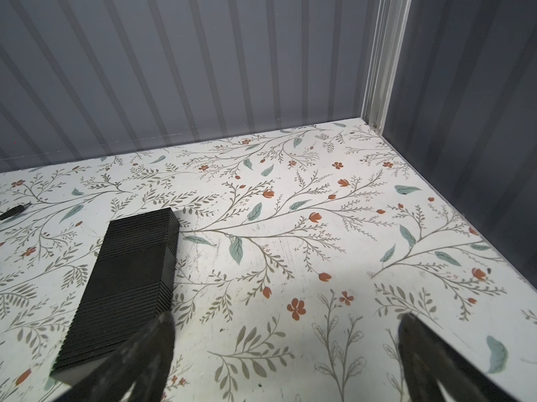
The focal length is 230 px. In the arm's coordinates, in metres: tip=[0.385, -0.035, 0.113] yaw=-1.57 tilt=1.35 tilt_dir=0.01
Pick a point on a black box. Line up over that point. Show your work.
Black box: pixel (129, 286)
Where the gripper would land: (290, 391)
Error right in the picture ≈ -0.140 m
Error up in the picture ≈ 0.067 m
Picture right, in the arm's axes = (cos(yaw), sin(yaw)) = (cos(-1.57), sin(-1.57)) = (0.001, -1.000)
Picture up, in the arm's axes = (-sin(yaw), cos(yaw)) = (1.000, 0.001)
Move = error right × picture right + error up × picture up = -0.140 × (0.001, -1.000) + 0.067 × (1.000, 0.001) = (0.067, 0.140) m
Goal = tip + move = (0.385, -0.035) + (0.067, 0.140) = (0.452, 0.105) m
Length of the move = √(0.067² + 0.140²) = 0.155 m
Already lined up (within 0.02 m)? 0.155 ≥ 0.02, so no
